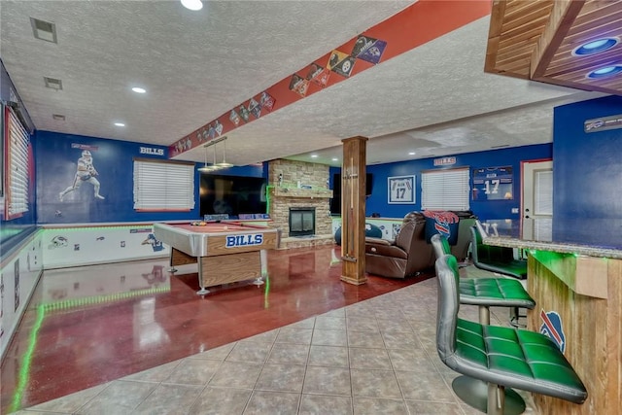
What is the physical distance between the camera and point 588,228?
6.92 feet

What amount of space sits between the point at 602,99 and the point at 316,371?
4.26 metres

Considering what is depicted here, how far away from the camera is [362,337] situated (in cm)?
261

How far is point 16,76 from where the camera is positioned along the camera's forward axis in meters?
2.92

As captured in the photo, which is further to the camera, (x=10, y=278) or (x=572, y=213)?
(x=572, y=213)

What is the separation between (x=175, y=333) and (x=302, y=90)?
105 inches

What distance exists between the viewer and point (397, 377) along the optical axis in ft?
6.65

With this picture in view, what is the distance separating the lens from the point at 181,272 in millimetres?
5043

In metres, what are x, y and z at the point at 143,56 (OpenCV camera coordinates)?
(-1.51, -1.36, 2.53)

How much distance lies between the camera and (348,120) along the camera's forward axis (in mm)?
3512

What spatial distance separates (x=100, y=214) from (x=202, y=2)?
5.71 m

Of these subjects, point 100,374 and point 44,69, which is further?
point 44,69

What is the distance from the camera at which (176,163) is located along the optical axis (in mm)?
6793

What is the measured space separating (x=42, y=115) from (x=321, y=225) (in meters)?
6.83

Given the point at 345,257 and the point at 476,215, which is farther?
the point at 476,215

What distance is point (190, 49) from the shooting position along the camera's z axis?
2395 mm

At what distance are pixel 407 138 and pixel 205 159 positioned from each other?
4.57 metres

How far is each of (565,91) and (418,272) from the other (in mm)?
3253

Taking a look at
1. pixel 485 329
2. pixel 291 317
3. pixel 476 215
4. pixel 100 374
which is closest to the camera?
pixel 485 329

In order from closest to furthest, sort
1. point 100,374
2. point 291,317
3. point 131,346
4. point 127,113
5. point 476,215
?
point 100,374 < point 131,346 < point 291,317 < point 127,113 < point 476,215

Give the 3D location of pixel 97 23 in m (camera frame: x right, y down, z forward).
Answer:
(-1.58, -1.36, 2.08)

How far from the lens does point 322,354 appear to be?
233 centimetres

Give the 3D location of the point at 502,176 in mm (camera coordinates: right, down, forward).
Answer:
(4456, -722, 6512)
